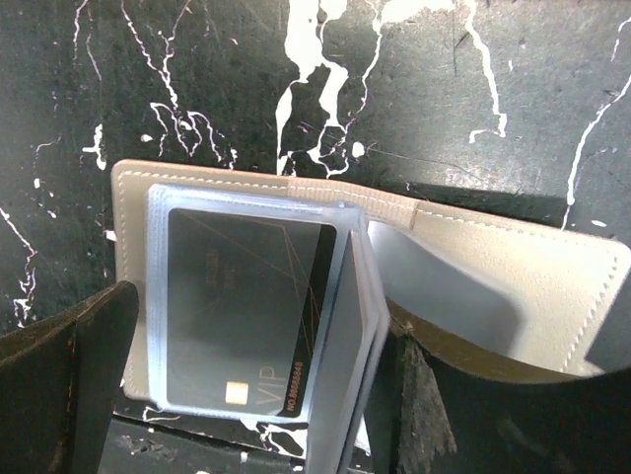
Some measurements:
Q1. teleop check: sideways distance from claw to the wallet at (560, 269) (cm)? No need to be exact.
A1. Probably 11 centimeters to the right.

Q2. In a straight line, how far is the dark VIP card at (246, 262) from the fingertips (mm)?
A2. The gap is 15 millimeters.

